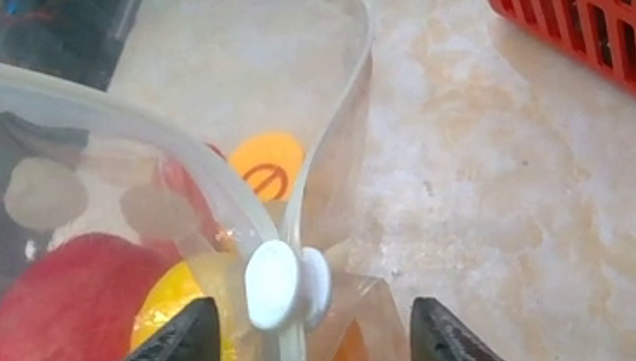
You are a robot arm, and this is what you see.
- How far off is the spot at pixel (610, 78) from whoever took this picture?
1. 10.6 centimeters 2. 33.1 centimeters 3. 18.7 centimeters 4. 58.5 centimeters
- 2.
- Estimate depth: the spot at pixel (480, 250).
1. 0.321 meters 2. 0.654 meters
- 1.
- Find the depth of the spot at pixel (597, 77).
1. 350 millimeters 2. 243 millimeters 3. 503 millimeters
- 1.
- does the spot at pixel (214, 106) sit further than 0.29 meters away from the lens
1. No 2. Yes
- 2.
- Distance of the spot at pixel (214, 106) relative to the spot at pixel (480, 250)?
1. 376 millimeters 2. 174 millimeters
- 2.
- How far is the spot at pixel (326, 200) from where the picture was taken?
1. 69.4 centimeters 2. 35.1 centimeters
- 2.
